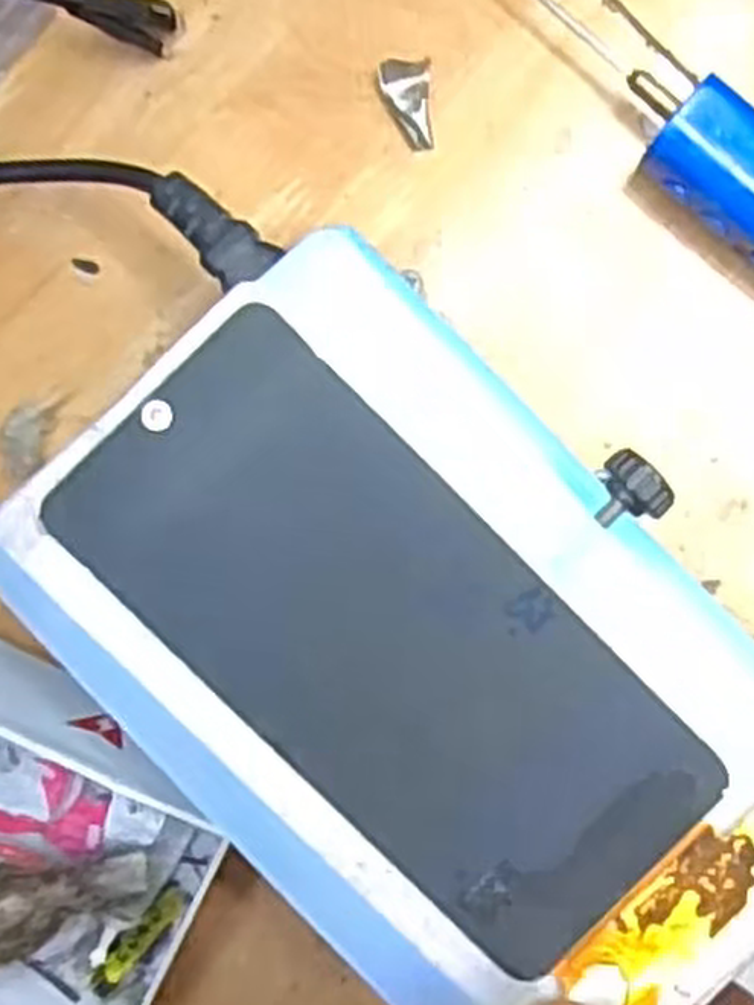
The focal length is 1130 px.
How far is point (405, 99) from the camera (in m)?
0.362
